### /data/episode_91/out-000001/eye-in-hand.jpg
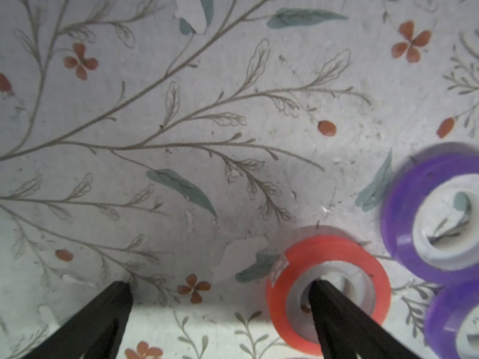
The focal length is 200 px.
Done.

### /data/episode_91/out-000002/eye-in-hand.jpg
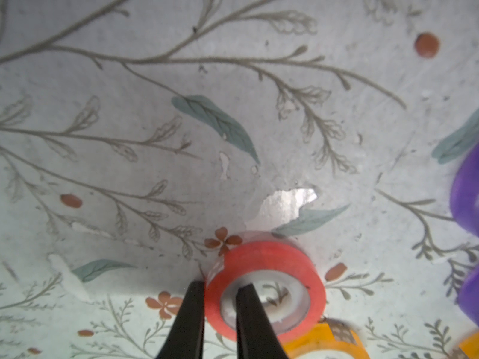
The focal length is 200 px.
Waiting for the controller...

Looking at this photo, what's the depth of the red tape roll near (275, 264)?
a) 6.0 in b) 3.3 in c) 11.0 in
b)
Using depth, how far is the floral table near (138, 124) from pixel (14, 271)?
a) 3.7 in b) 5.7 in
a)
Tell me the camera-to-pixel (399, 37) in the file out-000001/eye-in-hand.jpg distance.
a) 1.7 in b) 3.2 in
b)
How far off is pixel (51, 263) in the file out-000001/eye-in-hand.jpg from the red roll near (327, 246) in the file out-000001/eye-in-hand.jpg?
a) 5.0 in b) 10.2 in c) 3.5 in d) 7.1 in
a)
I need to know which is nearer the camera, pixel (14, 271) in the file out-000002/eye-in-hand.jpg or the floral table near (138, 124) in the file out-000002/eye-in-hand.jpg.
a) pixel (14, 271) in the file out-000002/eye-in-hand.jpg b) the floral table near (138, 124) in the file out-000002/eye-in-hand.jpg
b)
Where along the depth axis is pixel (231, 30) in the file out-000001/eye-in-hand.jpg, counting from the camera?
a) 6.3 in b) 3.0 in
b)
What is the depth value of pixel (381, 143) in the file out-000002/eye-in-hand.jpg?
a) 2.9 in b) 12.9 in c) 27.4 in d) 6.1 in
a)
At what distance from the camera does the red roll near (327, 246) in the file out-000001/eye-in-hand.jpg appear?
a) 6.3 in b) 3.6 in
b)
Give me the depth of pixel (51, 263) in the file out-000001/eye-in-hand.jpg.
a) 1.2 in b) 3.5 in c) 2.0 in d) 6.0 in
b)
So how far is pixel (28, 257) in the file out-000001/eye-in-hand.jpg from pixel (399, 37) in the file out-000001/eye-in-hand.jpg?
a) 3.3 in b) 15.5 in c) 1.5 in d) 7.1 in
d)
